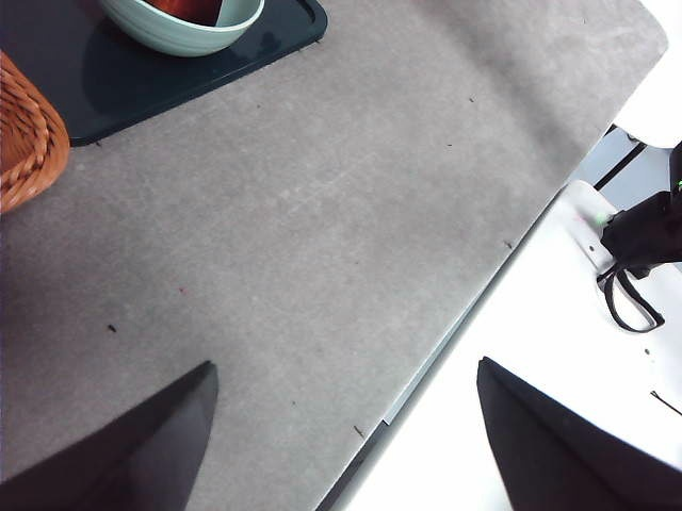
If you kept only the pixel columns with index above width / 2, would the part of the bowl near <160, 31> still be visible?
No
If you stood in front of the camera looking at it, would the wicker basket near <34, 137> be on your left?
No
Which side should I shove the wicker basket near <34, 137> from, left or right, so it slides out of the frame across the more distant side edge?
Left
